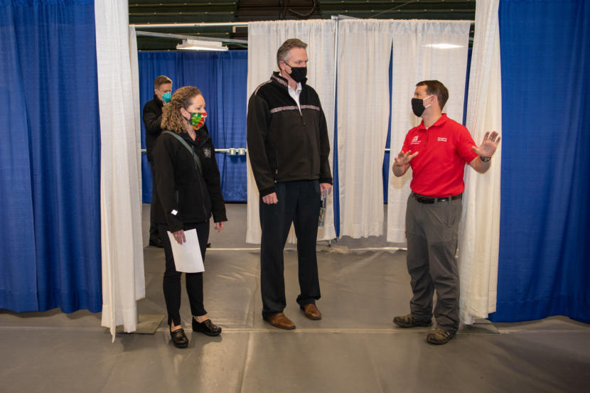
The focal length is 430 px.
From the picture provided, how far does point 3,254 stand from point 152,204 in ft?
3.96

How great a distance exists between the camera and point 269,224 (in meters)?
2.88

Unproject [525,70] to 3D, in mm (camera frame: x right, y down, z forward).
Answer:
(1496, -821, 2818)

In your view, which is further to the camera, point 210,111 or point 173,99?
point 210,111

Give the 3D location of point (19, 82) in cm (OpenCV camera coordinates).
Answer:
(-178, -74, 281)

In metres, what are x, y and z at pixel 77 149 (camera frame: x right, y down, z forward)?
(-1.41, -0.30, 2.80)

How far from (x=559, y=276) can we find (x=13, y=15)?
13.2 ft

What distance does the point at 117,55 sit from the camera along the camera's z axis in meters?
2.59

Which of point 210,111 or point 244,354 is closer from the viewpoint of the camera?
point 244,354

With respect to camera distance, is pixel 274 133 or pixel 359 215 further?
pixel 359 215

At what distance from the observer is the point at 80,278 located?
2.95 m

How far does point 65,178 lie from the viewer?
9.37ft

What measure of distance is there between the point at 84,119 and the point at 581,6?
3.26 metres

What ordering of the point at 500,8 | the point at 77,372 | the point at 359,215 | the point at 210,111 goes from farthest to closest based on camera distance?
the point at 210,111
the point at 359,215
the point at 500,8
the point at 77,372

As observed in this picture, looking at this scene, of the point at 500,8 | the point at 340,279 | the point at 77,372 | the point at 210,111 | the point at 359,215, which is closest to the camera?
the point at 77,372

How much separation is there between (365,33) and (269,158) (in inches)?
95.3

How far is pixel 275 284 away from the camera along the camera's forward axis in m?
2.94

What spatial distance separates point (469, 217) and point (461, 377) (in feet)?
3.18

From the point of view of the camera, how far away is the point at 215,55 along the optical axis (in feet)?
25.4

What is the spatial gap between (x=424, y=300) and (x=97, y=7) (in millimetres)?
2721

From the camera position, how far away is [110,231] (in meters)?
2.62

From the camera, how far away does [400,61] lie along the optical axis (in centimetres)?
448

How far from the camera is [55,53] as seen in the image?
9.07 feet
